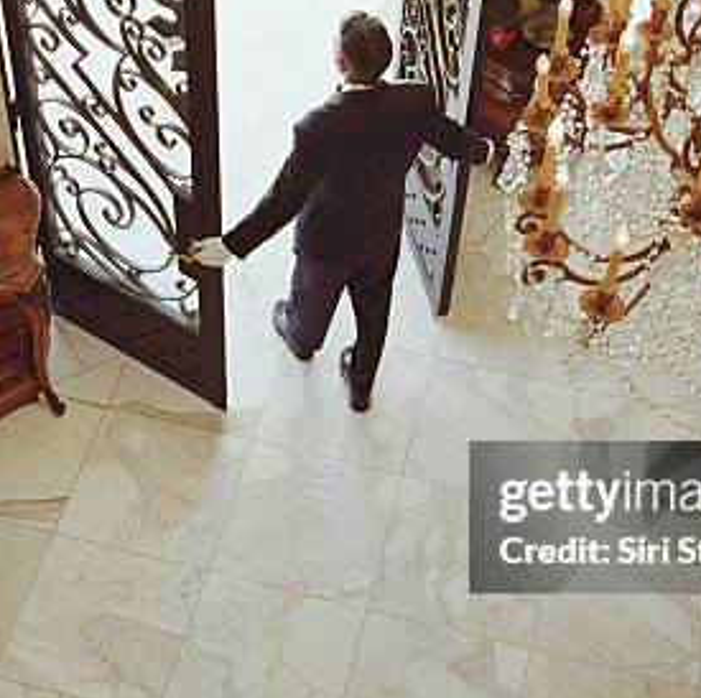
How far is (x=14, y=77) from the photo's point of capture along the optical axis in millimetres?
5822

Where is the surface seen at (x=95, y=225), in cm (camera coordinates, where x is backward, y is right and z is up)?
(-636, -106, 52)

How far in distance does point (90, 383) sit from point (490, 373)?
67.0 inches

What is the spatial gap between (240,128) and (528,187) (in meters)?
4.14

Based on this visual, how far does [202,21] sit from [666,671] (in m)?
2.90

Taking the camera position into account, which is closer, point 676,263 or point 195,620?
point 676,263

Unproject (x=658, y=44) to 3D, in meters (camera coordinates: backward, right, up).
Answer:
(-3.87, 0.78, 0.77)

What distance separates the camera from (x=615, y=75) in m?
3.80

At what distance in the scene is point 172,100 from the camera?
538 cm

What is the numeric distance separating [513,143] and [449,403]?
2308 mm

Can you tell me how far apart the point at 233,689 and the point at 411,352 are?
174 cm

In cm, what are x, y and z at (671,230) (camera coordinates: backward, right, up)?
(-374, 78, 29)

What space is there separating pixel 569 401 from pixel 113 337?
1956 millimetres

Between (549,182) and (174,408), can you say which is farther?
(174,408)

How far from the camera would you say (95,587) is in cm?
584

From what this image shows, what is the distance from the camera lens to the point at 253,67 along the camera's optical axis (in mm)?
7929

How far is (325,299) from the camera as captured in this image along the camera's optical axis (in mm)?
5932

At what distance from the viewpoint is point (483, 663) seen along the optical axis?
226 inches

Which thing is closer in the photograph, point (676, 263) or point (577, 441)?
point (676, 263)

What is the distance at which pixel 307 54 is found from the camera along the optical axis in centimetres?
803

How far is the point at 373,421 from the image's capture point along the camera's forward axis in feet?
21.0
